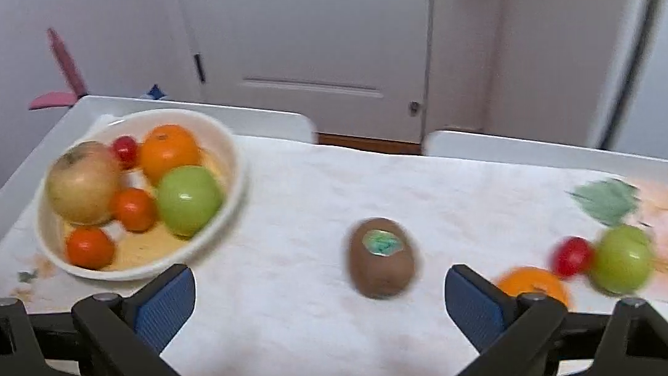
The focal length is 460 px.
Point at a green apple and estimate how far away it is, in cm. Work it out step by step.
Position in the image: (188, 193)
Endpoints: (162, 219), (213, 176)
Size in the image = √((213 - 162)² + (219 - 176)²) = 67 px
Physical size ≈ 5.2 cm
Depth = focal length · physical size / size in the image = 460 · 5.2 / 67 = 35.7 cm
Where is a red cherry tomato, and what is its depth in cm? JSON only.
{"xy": [572, 257], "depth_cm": 30.0}
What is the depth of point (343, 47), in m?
1.347
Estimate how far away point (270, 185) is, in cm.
40.7
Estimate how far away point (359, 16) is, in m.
1.262
